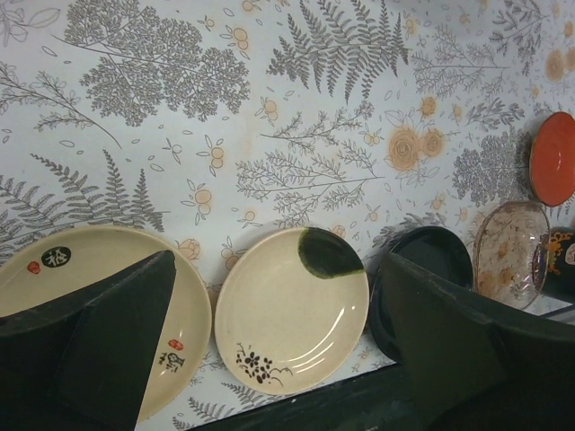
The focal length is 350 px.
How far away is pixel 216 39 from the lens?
0.889ft

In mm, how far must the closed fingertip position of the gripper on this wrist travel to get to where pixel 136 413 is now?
74

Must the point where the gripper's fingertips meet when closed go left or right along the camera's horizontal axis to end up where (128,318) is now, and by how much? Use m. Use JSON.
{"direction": "left", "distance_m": 0.045}

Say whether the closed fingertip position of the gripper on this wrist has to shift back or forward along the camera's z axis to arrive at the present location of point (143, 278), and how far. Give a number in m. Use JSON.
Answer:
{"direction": "back", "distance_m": 0.032}

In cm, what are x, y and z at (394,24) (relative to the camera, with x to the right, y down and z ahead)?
(11.2, -18.9, 34.0)

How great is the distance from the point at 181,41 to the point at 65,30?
0.248 ft

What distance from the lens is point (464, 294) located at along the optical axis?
0.097 m

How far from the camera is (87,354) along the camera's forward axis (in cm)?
8.4

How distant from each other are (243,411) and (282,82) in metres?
0.293

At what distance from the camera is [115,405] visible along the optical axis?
0.099 meters

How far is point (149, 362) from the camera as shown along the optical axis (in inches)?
4.87

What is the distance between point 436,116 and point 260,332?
0.287 metres

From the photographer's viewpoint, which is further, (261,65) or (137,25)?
(261,65)

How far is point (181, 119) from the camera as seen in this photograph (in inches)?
10.51

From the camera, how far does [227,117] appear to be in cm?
28.1

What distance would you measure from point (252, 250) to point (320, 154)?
0.109 meters

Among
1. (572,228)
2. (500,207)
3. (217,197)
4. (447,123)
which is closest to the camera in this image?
(217,197)

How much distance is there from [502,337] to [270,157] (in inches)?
9.84

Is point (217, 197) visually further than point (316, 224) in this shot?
No

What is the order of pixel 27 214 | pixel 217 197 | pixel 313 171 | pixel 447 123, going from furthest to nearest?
pixel 447 123 > pixel 313 171 > pixel 217 197 > pixel 27 214

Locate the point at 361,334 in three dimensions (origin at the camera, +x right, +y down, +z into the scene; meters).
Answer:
(0.084, 0.120, 0.365)

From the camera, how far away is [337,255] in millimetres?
325

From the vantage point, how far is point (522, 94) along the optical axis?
0.433 m

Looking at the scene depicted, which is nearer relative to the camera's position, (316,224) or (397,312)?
(397,312)

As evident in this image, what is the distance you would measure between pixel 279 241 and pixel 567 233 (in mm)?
417

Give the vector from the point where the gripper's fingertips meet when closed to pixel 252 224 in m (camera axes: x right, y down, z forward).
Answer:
(-0.022, -0.013, 0.151)

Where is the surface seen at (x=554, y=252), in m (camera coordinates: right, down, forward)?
(0.362, 0.045, 0.459)
